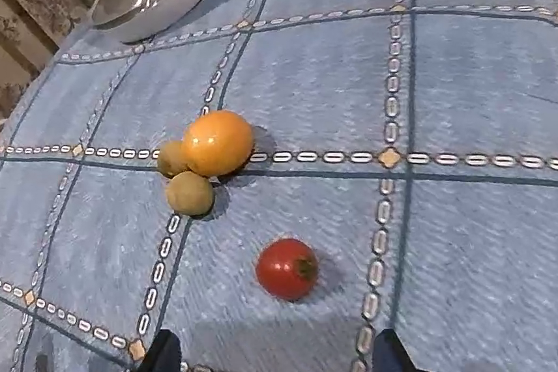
<question>Would you say the orange fruit at (x=217, y=141) is narrower than 0.052 metres?
A. No B. Yes</question>
<answer>B.</answer>
<question>is the red tomato at (x=285, y=270) more than 0.06 metres across
A. Yes B. No</question>
<answer>B.</answer>
<question>Within the camera frame, is the red tomato at (x=285, y=270) situated up or down from the orange fruit at (x=217, y=141)?
A. down B. up</question>
<answer>A.</answer>
